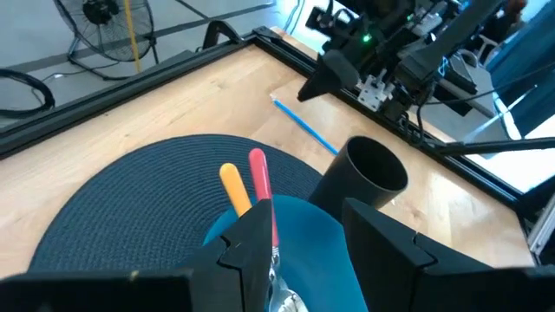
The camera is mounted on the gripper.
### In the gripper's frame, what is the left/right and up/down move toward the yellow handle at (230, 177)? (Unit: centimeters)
5.5 cm to the left, then 4.6 cm down.

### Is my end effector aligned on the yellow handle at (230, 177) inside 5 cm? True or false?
False.

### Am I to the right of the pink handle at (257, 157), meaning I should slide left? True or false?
True.

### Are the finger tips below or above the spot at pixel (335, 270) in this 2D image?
Above.

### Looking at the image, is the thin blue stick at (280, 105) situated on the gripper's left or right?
Left.

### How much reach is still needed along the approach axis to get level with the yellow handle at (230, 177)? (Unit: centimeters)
~13.5 cm.

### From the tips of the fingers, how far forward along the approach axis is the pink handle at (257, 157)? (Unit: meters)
~0.160 m.

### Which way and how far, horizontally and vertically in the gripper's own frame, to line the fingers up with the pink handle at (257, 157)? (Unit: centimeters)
3.3 cm to the left, then 3.6 cm down.

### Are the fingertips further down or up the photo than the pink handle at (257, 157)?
Down.

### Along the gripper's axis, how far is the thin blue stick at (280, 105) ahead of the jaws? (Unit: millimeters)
~443 mm.

